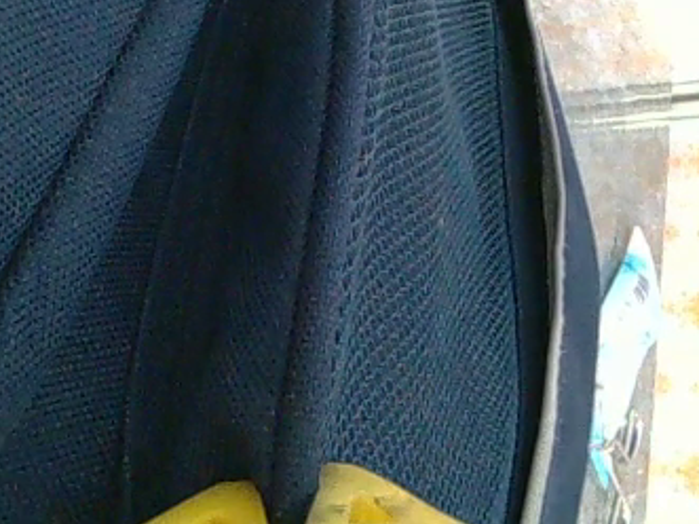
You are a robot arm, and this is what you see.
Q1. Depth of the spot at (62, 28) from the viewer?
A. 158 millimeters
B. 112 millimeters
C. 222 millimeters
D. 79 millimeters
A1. B. 112 millimeters

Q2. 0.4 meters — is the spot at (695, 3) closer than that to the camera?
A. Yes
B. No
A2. B. No

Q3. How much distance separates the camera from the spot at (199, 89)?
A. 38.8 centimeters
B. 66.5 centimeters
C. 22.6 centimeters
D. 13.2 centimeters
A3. D. 13.2 centimeters

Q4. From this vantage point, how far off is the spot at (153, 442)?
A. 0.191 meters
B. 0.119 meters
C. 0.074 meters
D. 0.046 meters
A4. B. 0.119 meters

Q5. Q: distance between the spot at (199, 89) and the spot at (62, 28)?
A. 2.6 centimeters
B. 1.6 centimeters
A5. A. 2.6 centimeters

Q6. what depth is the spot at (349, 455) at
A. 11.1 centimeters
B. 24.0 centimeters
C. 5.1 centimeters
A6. A. 11.1 centimeters

